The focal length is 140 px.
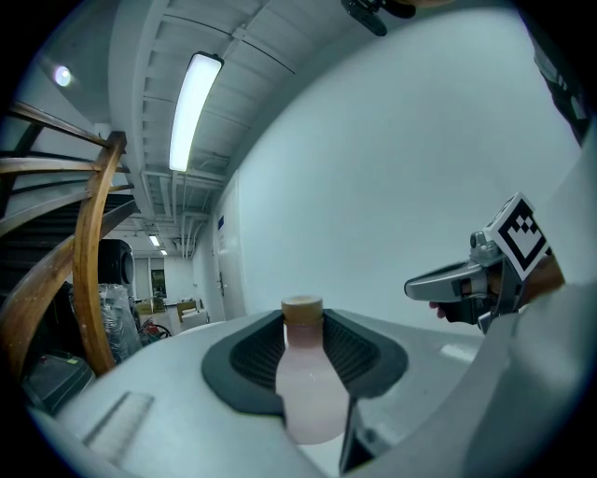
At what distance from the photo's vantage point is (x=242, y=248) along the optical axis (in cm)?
111.0

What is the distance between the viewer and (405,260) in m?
0.352

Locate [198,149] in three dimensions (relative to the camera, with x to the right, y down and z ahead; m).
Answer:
(-1.163, -1.028, 1.232)

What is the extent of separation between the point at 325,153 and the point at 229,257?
1.276 metres

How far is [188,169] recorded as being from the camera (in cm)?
119.8

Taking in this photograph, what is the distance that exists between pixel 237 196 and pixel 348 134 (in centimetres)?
106.4

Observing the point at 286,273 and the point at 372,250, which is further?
the point at 286,273

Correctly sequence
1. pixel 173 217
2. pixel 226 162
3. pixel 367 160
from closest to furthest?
1. pixel 367 160
2. pixel 226 162
3. pixel 173 217

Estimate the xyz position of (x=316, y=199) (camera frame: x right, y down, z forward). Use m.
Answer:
(0.067, -0.173, 0.580)

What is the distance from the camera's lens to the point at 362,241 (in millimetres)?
447

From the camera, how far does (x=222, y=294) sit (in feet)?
5.379

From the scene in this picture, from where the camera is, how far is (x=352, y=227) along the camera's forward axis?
1.550ft

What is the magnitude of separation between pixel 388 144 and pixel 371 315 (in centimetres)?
56.8

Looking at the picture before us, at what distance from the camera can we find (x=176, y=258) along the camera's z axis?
133.14 inches

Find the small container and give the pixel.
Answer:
(309, 391)

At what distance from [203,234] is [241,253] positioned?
85.68 inches

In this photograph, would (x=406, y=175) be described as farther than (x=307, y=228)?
No

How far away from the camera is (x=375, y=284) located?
41.1 centimetres
